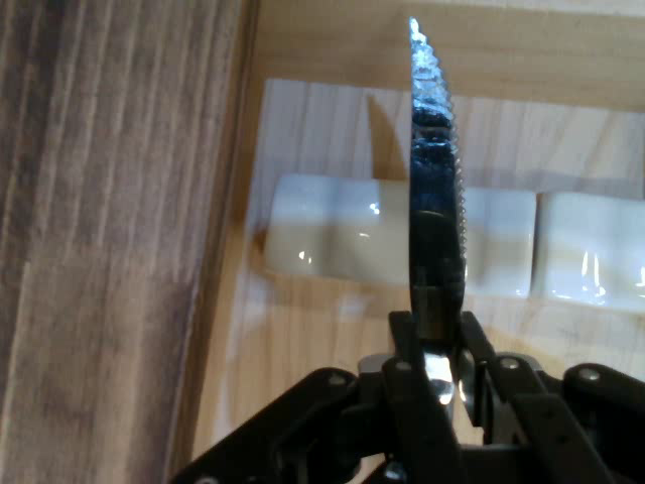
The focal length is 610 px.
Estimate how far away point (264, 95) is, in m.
0.270
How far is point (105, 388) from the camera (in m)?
0.159
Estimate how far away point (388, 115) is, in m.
0.260
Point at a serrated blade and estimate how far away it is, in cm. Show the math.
Position in the image: (437, 227)
Opposite edges: (410, 181), (461, 181)
Apparent size = 461 - 410 = 51 px
Real size ≈ 1.4 cm
Distance from the camera = focal length × real size / apparent size = 610 × 1.4 / 51 = 16.7 cm
